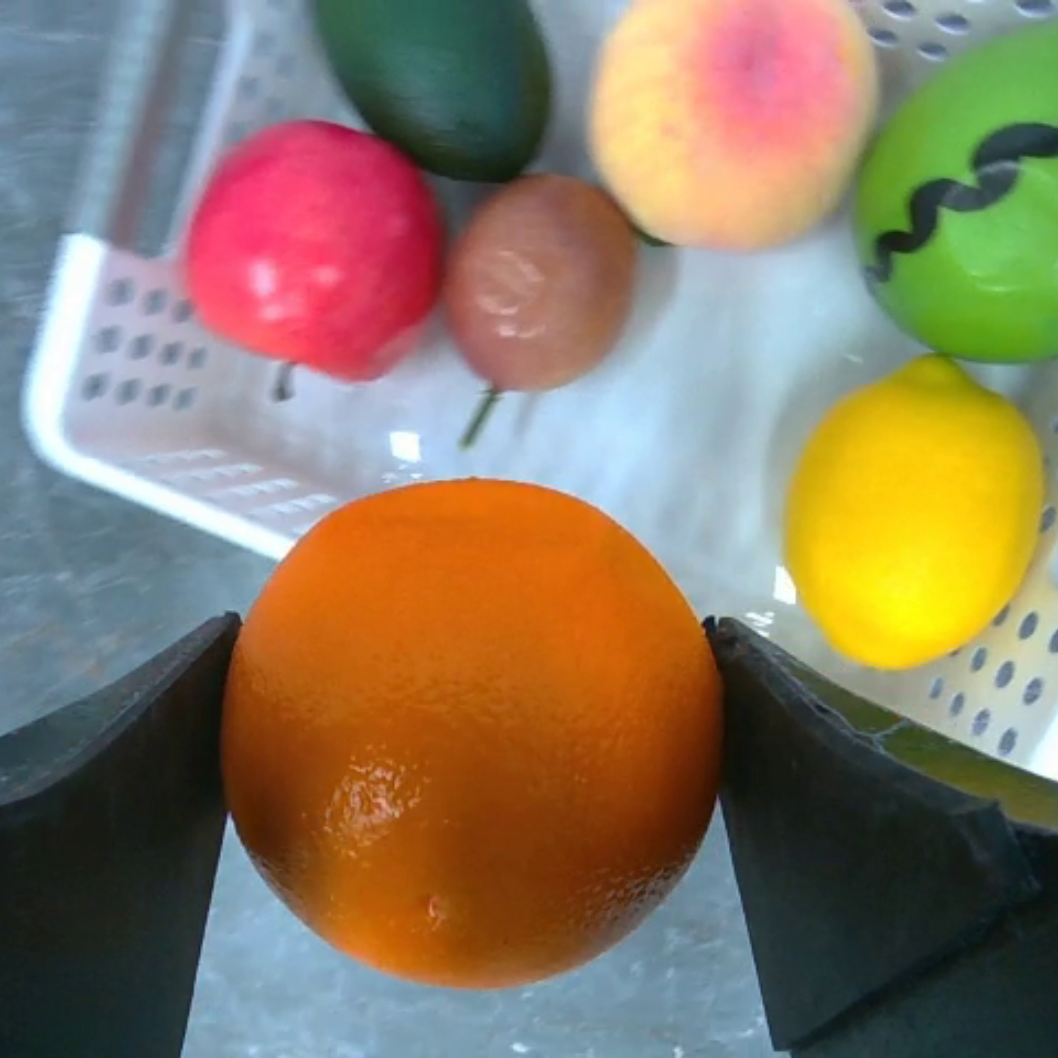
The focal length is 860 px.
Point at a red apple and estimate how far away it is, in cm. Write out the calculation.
Location: (314, 254)
Edge pixels: (198, 209), (440, 282)
Size in the image = √((440 - 198)² + (282 - 209)²) = 253 px
Physical size ≈ 7.2 cm
Depth = focal length · physical size / size in the image = 860 · 7.2 / 253 = 24.5 cm
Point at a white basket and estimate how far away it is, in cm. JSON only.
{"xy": [157, 413], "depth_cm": 29.2}
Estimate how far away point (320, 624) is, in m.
0.110
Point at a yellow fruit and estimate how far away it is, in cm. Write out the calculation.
Location: (915, 486)
Edge pixels: (823, 633), (1001, 396)
Size in the image = √((1001 - 823)² + (633 - 396)²) = 296 px
Physical size ≈ 8.0 cm
Depth = focal length · physical size / size in the image = 860 · 8.0 / 296 = 23.2 cm
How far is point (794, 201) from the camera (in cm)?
23.0
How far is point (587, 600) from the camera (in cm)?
11.1
